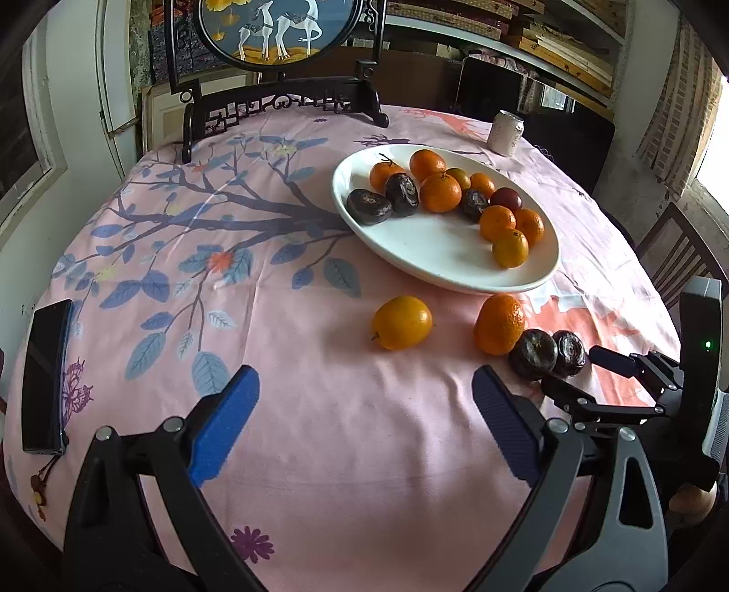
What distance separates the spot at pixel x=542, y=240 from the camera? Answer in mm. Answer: 265 mm.
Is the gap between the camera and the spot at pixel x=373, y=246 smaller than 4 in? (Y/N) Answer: N.
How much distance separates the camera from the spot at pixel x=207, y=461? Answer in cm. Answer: 6.4 cm.
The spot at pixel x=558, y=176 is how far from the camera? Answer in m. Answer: 0.451 m.
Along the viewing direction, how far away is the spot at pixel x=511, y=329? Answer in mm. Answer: 173 mm.
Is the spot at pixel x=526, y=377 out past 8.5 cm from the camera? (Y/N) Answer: Y.
